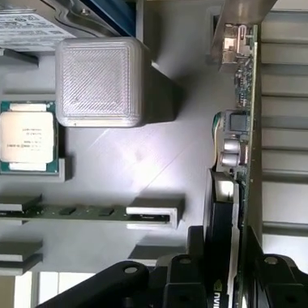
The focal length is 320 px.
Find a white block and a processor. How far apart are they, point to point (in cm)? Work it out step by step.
White block: at (100, 81), depth ≈ 9.8 cm
Processor: at (28, 131), depth ≈ 23.2 cm
Difference across the image ≈ 9.6 cm
Depth difference = 23.2 - 9.8 = 13.4 cm
Straight-line distance = √(difference across the image² + depth difference²) = √(9.6² + 13.4²) = 16.5 cm
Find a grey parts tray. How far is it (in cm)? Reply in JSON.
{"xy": [181, 162], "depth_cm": 23.9}
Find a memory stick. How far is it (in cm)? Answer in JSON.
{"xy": [76, 211], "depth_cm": 23.7}
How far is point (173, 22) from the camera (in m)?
0.239
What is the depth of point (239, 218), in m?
0.124
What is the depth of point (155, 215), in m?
0.220
